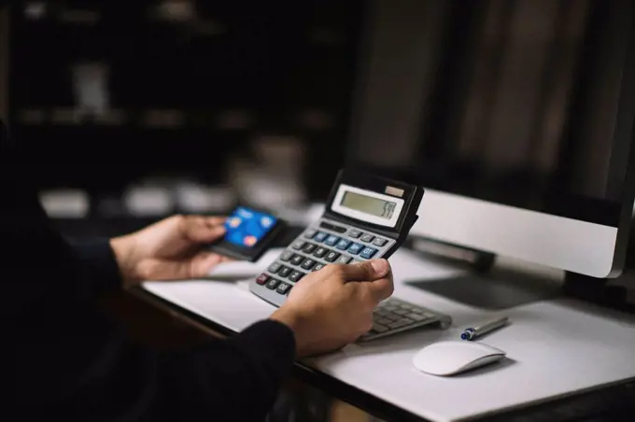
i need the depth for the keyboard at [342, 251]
about 142.0 cm
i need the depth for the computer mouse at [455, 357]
about 126.7 cm
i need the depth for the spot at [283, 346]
about 121.7 cm
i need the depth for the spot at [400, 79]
about 165.0 cm
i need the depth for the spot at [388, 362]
about 129.0 cm
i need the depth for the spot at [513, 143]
about 147.8 cm
